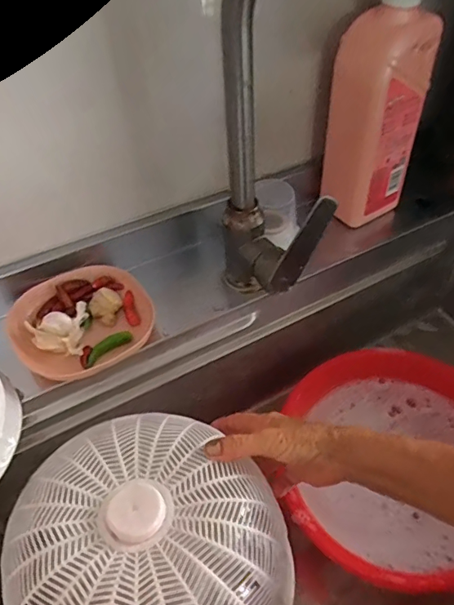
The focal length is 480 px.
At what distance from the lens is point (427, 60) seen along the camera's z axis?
0.473 meters

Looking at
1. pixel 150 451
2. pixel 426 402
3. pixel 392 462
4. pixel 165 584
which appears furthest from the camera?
pixel 426 402

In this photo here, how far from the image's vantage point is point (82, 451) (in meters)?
0.403

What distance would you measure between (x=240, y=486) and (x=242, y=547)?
0.048m

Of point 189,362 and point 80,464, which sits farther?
point 189,362

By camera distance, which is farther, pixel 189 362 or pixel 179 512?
pixel 189 362

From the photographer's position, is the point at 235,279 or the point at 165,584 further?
the point at 235,279

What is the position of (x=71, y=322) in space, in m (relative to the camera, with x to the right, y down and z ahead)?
(-0.145, 0.020, 0.469)

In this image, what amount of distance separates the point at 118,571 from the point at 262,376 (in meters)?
0.353

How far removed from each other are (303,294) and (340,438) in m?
0.248

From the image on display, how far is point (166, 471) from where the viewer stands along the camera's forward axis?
385 mm

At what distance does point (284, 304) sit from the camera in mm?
574

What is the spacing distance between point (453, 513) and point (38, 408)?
0.374m

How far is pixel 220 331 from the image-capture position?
0.533 meters

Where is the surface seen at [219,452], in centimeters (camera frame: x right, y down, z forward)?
(-0.6, 12.4, 39.1)

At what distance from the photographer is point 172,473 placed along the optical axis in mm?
383

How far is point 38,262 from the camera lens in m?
0.546

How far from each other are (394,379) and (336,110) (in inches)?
12.94

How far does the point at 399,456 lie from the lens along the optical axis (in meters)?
0.355

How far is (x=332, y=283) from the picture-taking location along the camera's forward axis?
0.606m

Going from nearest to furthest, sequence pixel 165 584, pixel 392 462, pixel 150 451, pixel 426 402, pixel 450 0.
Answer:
1. pixel 165 584
2. pixel 392 462
3. pixel 150 451
4. pixel 450 0
5. pixel 426 402

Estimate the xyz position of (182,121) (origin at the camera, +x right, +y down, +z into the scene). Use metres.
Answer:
(-0.043, -0.179, 0.501)

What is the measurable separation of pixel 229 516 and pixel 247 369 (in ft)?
0.871
